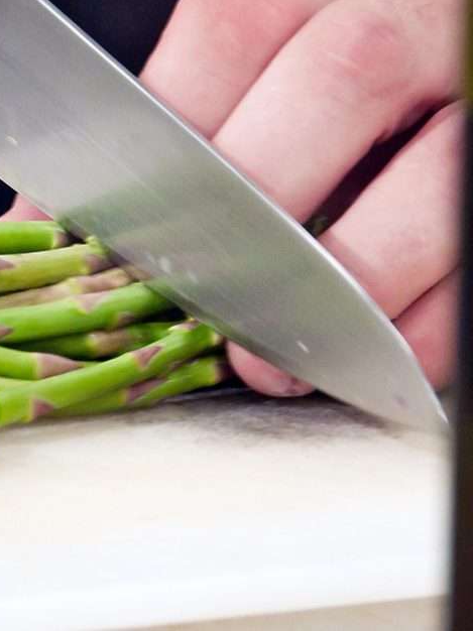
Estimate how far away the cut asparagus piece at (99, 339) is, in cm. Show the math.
Edge pixels: (25, 350), (176, 325)
True size ≈ 3.5 cm
Size in pixels = √((176 - 25)² + (350 - 325)²) = 153 px
Focal length ≈ 3720 px
Depth = focal length × true size / size in pixels = 3720 × 3.5 / 153 = 85.1 cm
